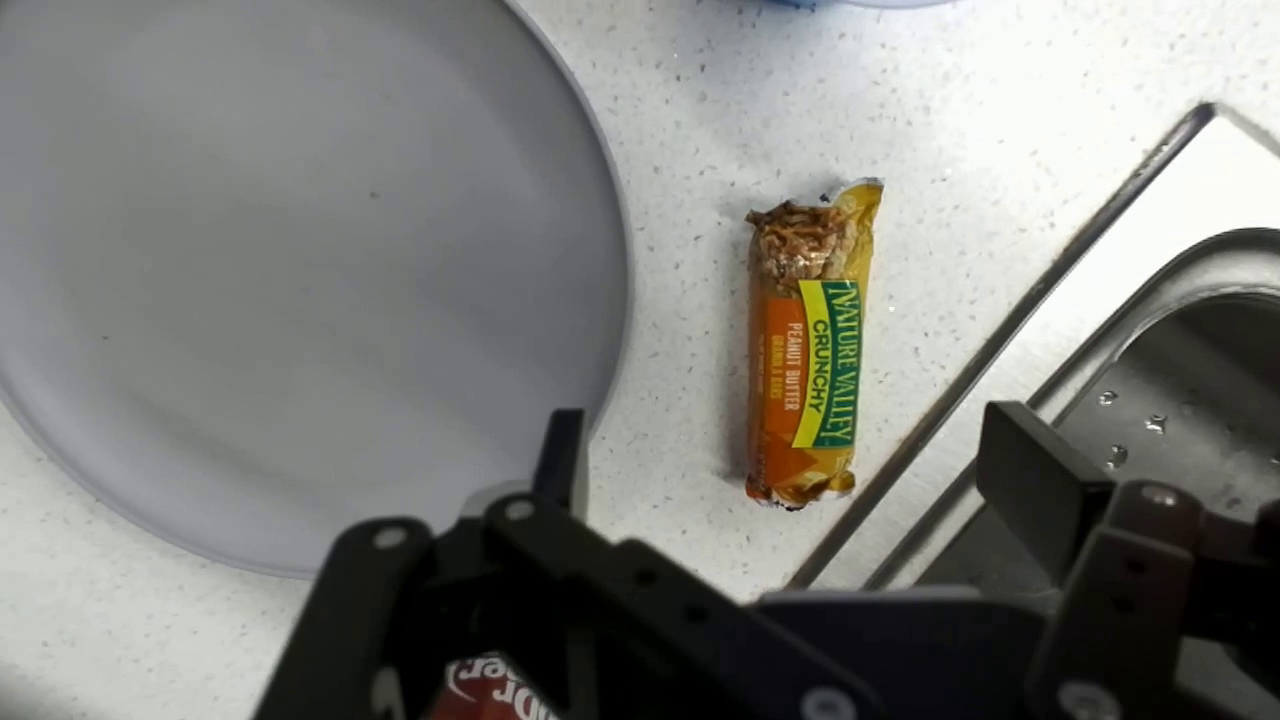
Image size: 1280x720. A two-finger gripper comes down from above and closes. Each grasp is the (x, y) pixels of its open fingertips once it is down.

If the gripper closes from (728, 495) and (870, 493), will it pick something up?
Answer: No

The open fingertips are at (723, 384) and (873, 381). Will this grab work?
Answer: Yes

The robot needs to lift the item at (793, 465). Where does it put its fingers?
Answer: [[721, 343], [878, 344]]

